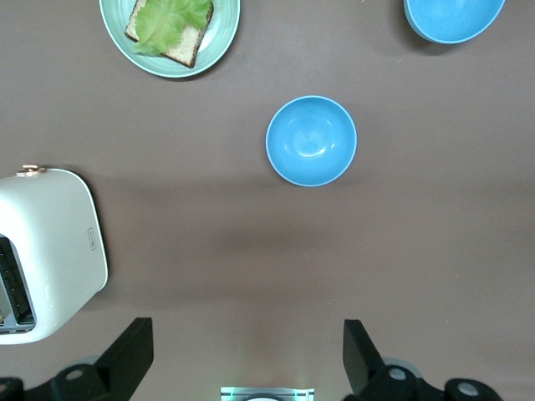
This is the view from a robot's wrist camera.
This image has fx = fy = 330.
How far and in which direction is the toaster from the gripper's fingertips? Give it as x, y, z in mm using camera axes x right, y down, z forward.
[-284, 9, 271]

